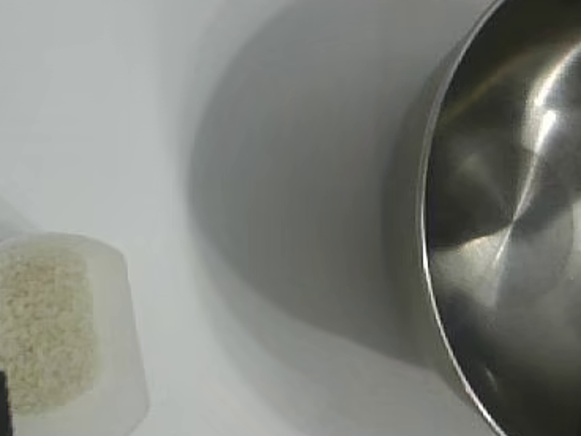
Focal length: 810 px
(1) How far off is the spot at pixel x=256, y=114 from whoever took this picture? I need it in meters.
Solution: Roughly 0.358 m.
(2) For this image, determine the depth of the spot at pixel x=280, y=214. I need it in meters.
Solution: Roughly 0.361 m.
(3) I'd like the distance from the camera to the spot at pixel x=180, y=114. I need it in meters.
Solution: Roughly 0.346 m.
